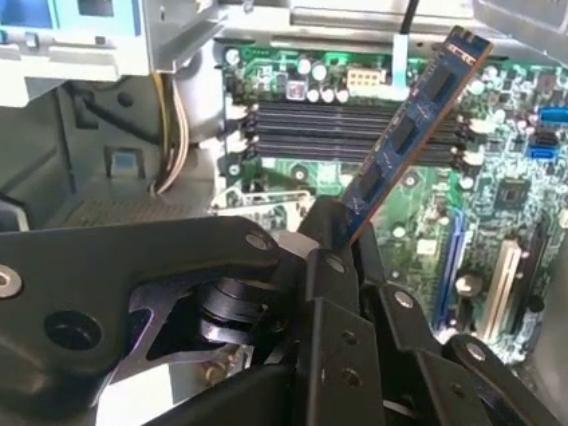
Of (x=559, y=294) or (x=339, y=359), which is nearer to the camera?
(x=339, y=359)

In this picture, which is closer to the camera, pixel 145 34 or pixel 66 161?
pixel 145 34

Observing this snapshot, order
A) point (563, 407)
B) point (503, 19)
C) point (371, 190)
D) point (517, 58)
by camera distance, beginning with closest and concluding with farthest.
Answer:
point (371, 190), point (503, 19), point (517, 58), point (563, 407)

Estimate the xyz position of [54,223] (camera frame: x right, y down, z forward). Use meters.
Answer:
(-0.133, 0.006, 0.315)

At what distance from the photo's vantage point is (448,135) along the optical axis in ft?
1.100

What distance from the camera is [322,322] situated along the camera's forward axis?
9.2cm

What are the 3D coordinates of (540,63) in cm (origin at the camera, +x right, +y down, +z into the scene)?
(15.8, -9.2, 32.2)

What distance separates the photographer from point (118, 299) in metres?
0.079

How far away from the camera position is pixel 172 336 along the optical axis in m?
0.103

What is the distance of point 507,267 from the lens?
1.216ft

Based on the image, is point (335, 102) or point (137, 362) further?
point (335, 102)

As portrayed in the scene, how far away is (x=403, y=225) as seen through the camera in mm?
372

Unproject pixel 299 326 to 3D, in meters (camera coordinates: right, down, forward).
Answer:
(0.003, 0.021, 0.096)

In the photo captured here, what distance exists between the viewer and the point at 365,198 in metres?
0.144

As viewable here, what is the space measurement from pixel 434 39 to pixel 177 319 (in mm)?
278

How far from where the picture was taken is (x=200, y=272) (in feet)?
0.315

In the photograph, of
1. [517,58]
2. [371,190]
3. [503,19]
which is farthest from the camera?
[517,58]

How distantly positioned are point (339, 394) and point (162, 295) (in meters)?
0.036

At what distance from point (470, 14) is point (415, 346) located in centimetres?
27.7

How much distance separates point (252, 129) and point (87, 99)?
4.31 inches

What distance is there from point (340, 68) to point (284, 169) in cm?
7.5

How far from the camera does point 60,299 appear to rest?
0.241 feet

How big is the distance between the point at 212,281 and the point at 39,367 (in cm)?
4.5
